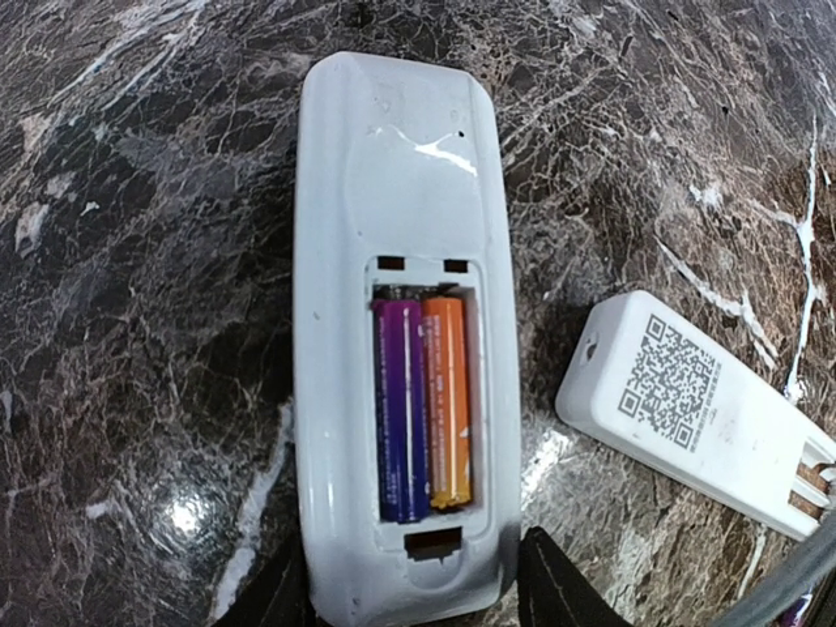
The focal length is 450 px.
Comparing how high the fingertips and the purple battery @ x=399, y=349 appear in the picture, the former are lower.
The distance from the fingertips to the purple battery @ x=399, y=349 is 4.8 cm.
